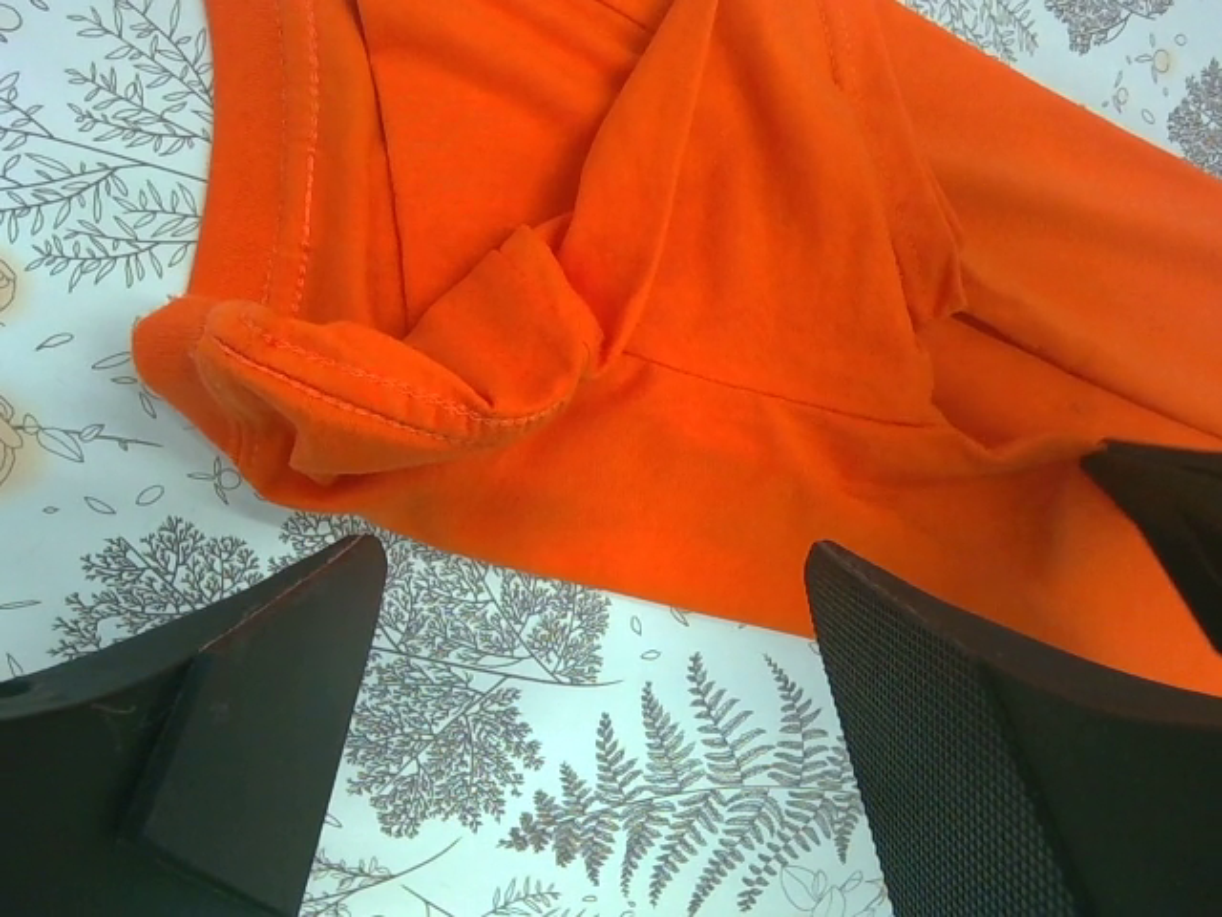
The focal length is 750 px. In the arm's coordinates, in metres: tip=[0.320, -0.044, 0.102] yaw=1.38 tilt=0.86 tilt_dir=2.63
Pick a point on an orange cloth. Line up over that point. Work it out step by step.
Orange cloth: at (642, 297)
Going straight down, the gripper lands at: (500, 507)
Offset right in the picture ≈ 0.029 m
Offset up in the picture ≈ 0.059 m
Picture right, in the arm's axes = (cos(yaw), sin(yaw)) = (cos(1.38), sin(1.38)) = (0.190, 0.982)
Picture up, in the arm's axes = (-sin(yaw), cos(yaw)) = (-0.982, 0.190)
Move = offset right × picture right + offset up × picture up = 0.029 × (0.190, 0.982) + 0.059 × (-0.982, 0.190) = (-0.052, 0.040) m
Target = tip + move = (0.320, -0.044) + (-0.052, 0.040) = (0.268, -0.004) m
Length of the move = √((-0.052)² + 0.040²) = 0.066 m
Lined up to begin with (within 0.02 m)? 0.066 ≥ 0.02, so no
